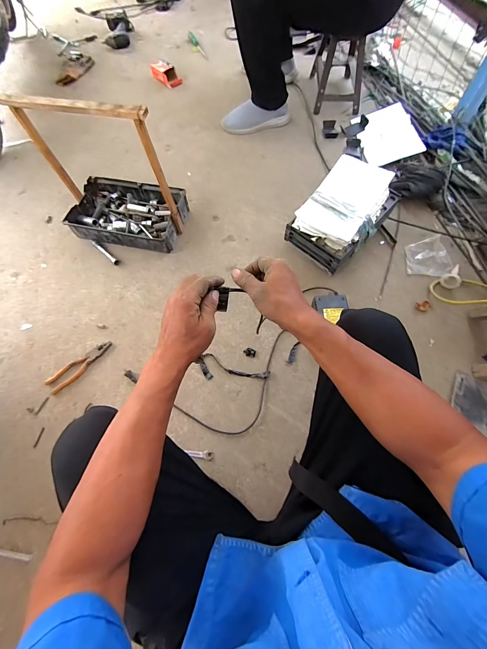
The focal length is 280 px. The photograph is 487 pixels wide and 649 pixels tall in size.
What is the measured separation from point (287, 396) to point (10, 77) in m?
1.731

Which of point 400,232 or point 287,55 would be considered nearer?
point 400,232

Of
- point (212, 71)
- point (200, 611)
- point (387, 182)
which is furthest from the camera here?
point (212, 71)

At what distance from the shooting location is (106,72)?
121.7cm

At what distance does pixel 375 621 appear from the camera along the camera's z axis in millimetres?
246

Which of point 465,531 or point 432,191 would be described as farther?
point 432,191

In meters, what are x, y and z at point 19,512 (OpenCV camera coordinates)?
(-0.509, 0.426, 0.633)

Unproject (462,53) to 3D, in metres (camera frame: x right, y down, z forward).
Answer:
(0.723, -0.897, 0.921)

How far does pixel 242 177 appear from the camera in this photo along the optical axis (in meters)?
0.974

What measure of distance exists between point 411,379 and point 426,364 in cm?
46.3

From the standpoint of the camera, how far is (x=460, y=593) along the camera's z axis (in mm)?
221

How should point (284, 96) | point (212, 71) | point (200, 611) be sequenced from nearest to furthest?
point (200, 611)
point (284, 96)
point (212, 71)

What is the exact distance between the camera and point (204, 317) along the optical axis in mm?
369

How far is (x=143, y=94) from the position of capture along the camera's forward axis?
1.163 m

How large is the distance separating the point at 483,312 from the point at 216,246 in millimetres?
756

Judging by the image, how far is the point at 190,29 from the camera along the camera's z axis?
4.369ft

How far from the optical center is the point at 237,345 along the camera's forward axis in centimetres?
77.1

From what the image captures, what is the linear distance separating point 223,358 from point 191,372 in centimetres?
9.4

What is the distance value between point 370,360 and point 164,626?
0.410 meters

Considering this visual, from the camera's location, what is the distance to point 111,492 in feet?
0.937

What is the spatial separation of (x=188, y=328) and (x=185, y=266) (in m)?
0.564

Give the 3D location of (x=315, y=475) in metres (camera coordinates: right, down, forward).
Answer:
(0.107, 0.224, 0.415)

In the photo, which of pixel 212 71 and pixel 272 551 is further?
pixel 212 71
